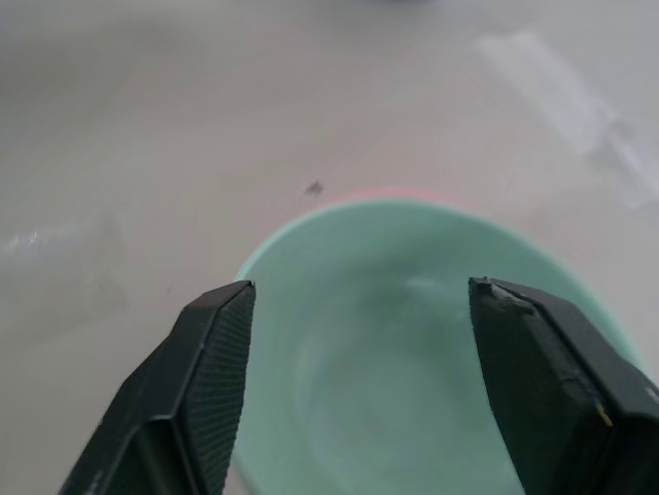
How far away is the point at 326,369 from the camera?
0.170 m

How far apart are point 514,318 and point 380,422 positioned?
0.349 ft

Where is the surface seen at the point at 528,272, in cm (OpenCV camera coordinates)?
(8.6, 1.1, 16.9)

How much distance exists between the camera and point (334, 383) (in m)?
0.169

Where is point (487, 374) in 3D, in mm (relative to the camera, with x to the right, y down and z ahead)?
(37, 29, 91)

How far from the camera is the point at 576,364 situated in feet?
0.204

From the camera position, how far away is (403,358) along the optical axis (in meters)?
0.174

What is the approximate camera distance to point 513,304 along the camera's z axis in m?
0.077

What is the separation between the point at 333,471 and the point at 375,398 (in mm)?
32

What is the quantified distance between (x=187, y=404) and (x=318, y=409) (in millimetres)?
115

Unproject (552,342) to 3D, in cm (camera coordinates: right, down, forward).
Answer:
(3.8, 1.6, 6.6)

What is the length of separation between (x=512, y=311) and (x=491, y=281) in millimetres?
17

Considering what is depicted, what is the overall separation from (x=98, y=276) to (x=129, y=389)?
0.469 feet

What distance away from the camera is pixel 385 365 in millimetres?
173

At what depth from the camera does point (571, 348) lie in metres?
0.064

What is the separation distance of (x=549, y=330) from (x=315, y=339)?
115 millimetres

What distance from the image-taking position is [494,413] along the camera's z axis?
0.085 m

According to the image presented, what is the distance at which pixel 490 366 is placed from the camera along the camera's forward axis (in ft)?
0.290
